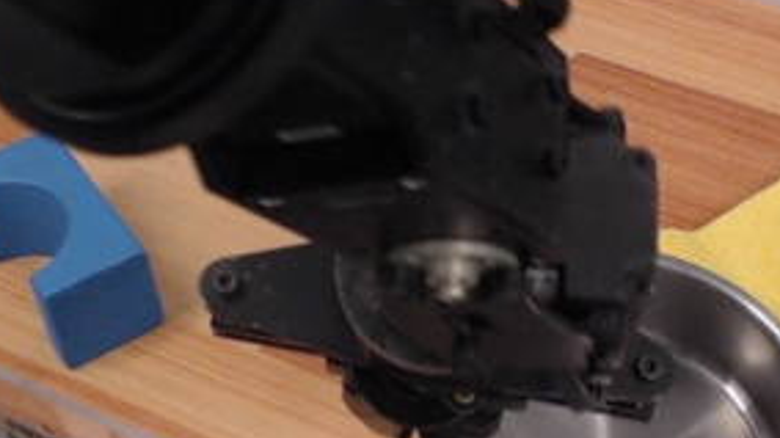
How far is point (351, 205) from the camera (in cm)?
22.5
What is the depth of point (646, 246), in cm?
28.6
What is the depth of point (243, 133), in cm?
21.5
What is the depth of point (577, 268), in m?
0.284
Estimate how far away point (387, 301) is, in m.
0.314
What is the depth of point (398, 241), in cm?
23.9
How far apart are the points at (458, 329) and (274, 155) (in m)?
0.058
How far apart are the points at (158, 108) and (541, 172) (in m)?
0.071
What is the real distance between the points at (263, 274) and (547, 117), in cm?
13.5
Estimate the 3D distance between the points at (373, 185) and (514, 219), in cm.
2.5
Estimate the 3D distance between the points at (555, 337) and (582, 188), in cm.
2.7
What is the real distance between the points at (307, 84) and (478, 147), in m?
0.027
